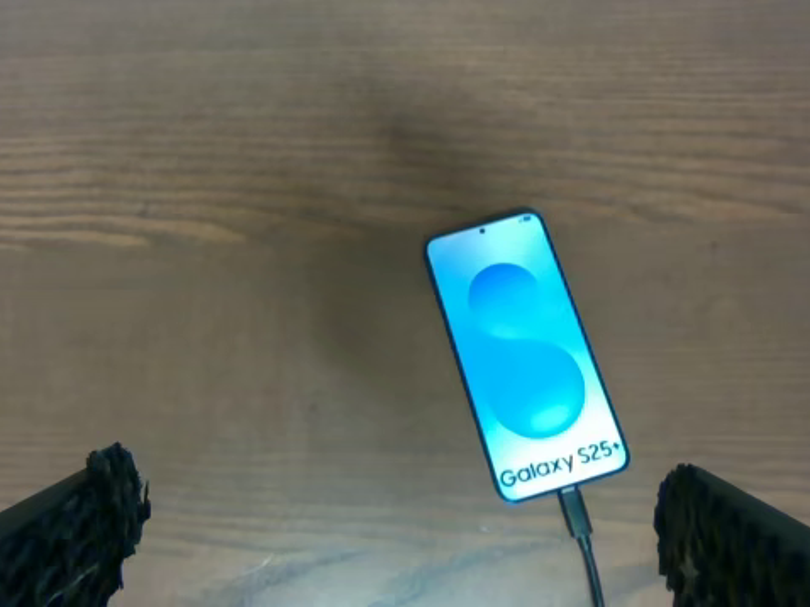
How far does the TCP still need to travel forward to reach the level of the phone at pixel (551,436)?

Approximately 16.8 centimeters.

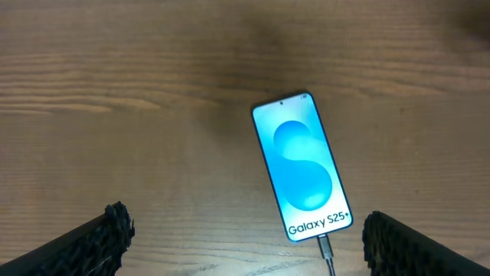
How far does the TCP still need to travel forward to reach the level of the phone?

Approximately 17.5 centimeters.

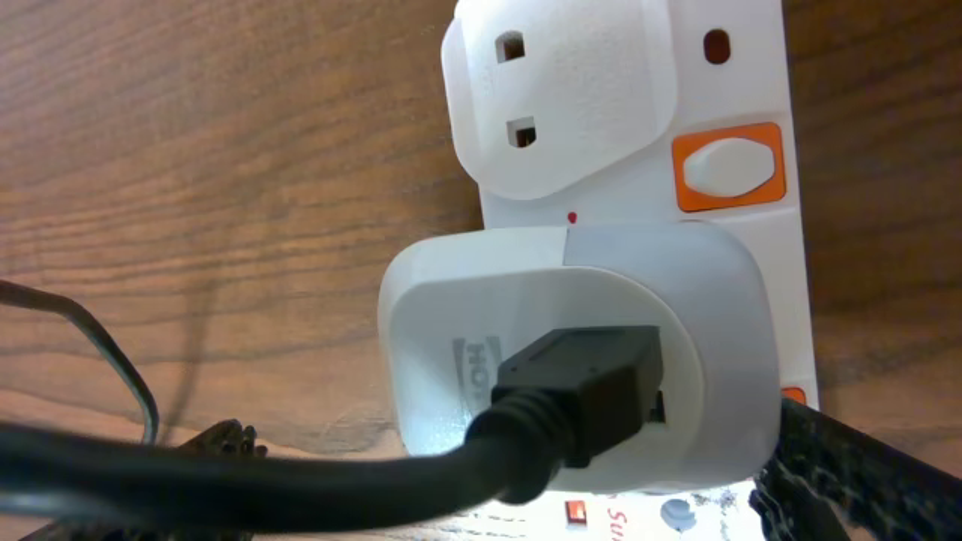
How far does the TCP still need to travel forward to reach the level of the white adapter at pixel (620,104)?

Approximately 3.2 centimeters.

